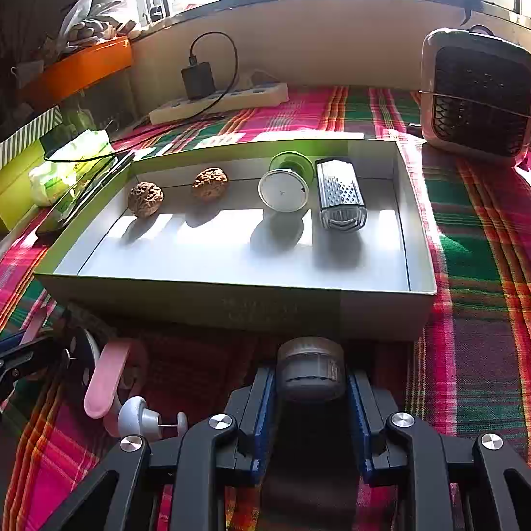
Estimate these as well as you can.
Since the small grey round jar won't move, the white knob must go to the right in the image to meet it.
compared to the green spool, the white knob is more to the left in this shot.
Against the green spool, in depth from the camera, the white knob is closer.
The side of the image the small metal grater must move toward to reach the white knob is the left.
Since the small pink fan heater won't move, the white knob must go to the right in the image to meet it.
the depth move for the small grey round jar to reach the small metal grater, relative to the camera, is farther
